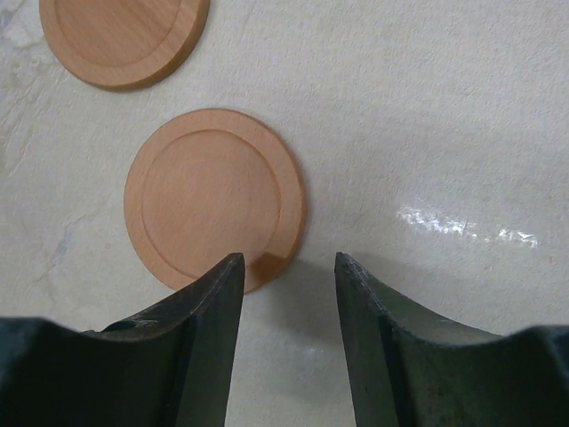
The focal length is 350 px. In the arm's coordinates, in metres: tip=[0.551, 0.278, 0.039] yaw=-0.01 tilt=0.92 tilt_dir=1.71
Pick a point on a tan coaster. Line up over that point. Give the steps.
Tan coaster: pixel (214, 190)
Where the gripper would land: (292, 259)
Gap right in the picture ≈ -0.037 m
Gap up in the picture ≈ 0.032 m
Picture right, in the arm's axes = (cos(yaw), sin(yaw)) = (cos(-0.01), sin(-0.01)) = (1.000, -0.010)
Picture up, in the arm's axes = (-sin(yaw), cos(yaw)) = (0.010, 1.000)
Move = gap right × picture right + gap up × picture up = -0.037 × (1.000, -0.010) + 0.032 × (0.010, 1.000) = (-0.037, 0.032) m
Target = tip + move = (0.551, 0.278) + (-0.037, 0.032) = (0.514, 0.310) m
Length of the move = √((-0.037)² + 0.032²) = 0.049 m
Already lined up (within 0.02 m)? 0.049 ≥ 0.02, so no
